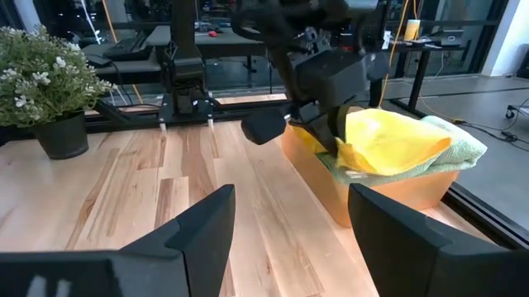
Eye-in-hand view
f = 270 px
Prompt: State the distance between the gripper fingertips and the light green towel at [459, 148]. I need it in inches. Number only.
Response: 12

